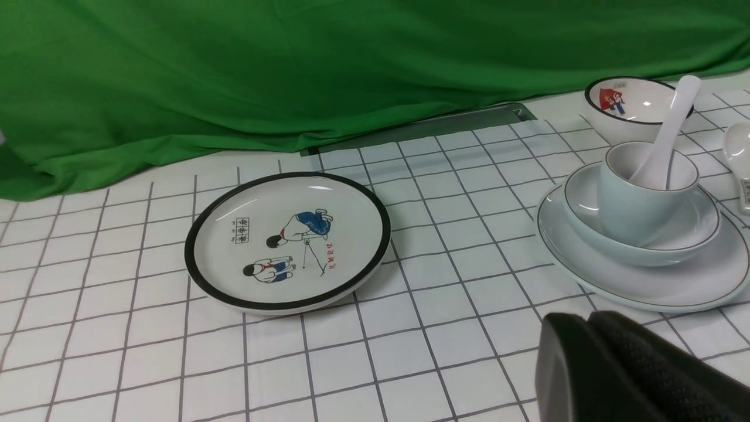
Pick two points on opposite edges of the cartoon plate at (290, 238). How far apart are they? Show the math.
Physical size ≈ 18.4 cm
Opposite edges: (185, 259), (389, 228)
Size in pixels = √((389 - 185)² + (259 - 228)²) = 206 px
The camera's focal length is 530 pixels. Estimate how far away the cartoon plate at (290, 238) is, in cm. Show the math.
Distance from the camera = focal length · physical size / size in pixels = 530 · 18.4 / 206 = 47.3 cm
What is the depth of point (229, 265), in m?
0.48
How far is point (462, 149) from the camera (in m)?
0.62
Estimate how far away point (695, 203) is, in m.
0.47
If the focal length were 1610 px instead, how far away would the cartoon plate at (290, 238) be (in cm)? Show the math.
Distance from the camera = focal length · physical size / size in pixels = 1610 · 18.4 / 206 = 143.8 cm
